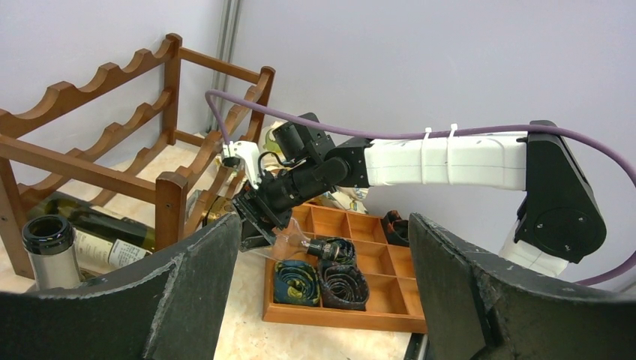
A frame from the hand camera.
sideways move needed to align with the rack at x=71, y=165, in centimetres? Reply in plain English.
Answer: 26.8cm to the left, roughly.
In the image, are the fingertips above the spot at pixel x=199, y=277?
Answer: Yes.
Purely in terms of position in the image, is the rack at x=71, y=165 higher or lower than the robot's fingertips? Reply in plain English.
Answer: In the image, the rack at x=71, y=165 appears higher than the robot's fingertips.
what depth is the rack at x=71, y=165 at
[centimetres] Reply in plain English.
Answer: Roughly 34.1cm from the viewpoint.
